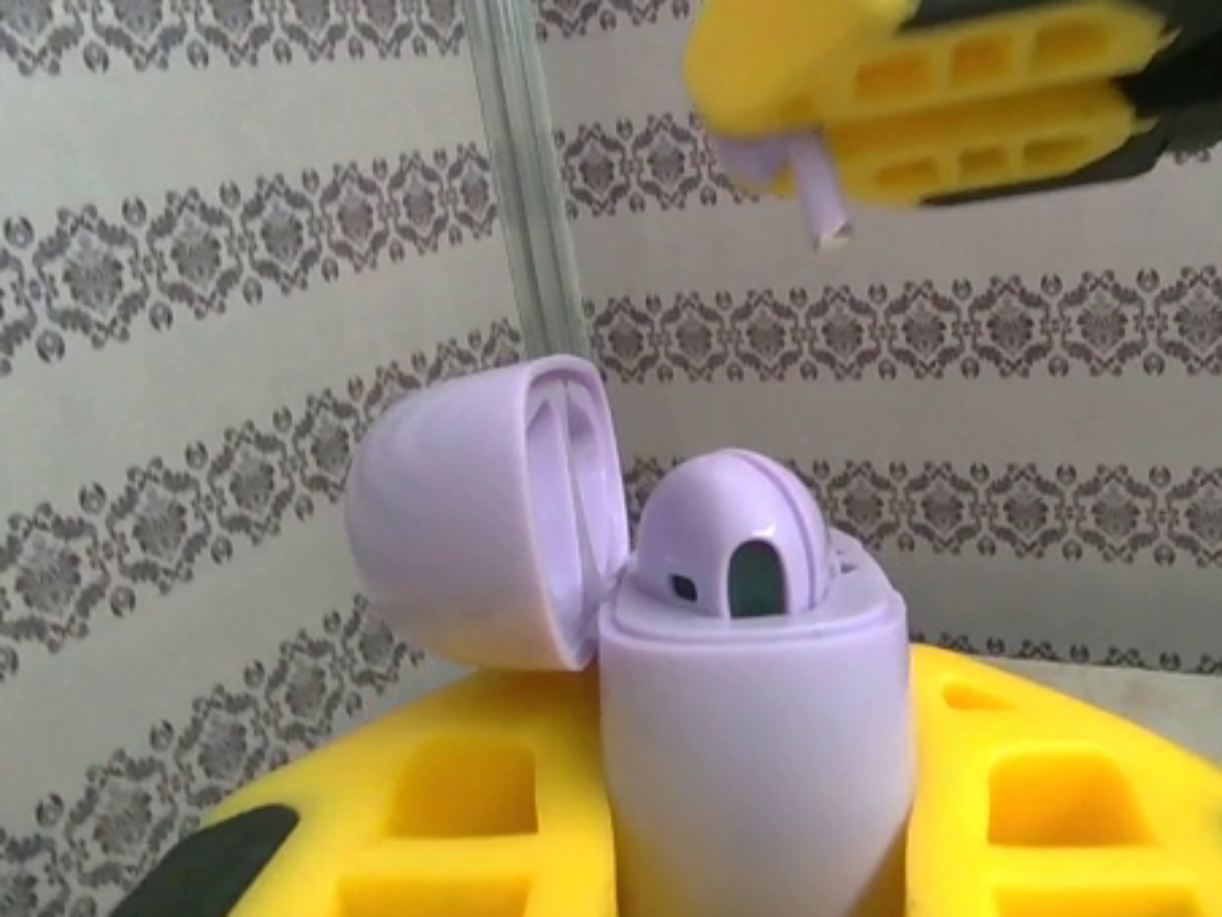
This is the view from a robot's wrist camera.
How wide is the lid located at (x=487, y=512) where the fingers would close on it (m)? No need to be exact. Leave out the unit.
0.02

